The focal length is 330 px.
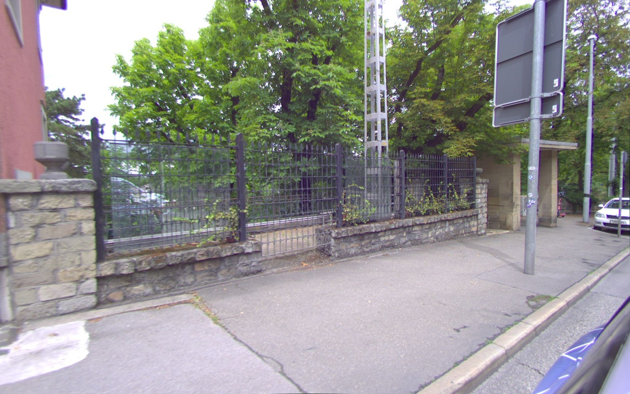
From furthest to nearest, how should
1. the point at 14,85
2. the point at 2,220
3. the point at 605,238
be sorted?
the point at 605,238 → the point at 14,85 → the point at 2,220

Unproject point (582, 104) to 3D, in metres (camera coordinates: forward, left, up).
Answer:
(20.35, -16.98, 5.34)

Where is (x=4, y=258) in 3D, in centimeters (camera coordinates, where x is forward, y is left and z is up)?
(314, 296, -61)

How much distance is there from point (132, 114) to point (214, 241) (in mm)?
9688

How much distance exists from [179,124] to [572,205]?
2427 cm

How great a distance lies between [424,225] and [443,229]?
105cm

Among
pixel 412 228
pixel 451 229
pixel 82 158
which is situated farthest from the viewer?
pixel 82 158

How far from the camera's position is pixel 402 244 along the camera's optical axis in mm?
7396

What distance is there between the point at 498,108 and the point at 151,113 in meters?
11.2

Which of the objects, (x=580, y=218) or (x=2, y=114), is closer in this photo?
(x=2, y=114)

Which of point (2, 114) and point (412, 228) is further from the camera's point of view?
point (412, 228)

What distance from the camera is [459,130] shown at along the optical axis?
10.9 metres

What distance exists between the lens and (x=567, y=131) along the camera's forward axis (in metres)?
20.4

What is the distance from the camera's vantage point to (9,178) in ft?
10.4

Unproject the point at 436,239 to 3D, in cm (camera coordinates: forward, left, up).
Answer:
(839, -323, -114)

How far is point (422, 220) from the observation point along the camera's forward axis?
7.78m

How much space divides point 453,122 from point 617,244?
18.8ft

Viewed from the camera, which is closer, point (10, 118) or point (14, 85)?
point (10, 118)

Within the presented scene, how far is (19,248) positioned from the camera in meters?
3.15

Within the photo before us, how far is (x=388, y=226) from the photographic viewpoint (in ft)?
22.7

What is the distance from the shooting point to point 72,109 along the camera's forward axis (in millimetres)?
26041

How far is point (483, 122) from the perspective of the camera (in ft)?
33.2

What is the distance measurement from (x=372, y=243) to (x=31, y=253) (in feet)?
17.5
